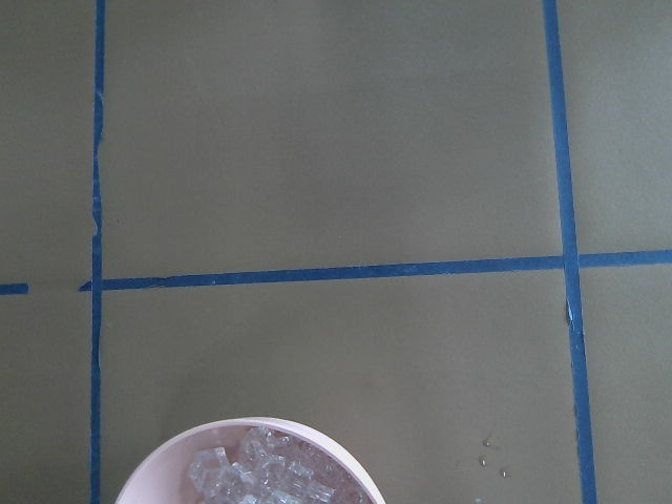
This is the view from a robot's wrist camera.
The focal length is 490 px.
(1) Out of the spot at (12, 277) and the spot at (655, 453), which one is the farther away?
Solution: That's the spot at (12, 277).
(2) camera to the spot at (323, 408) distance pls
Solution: It's roughly 395 mm from the lens.
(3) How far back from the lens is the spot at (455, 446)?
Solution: Approximately 375 mm.
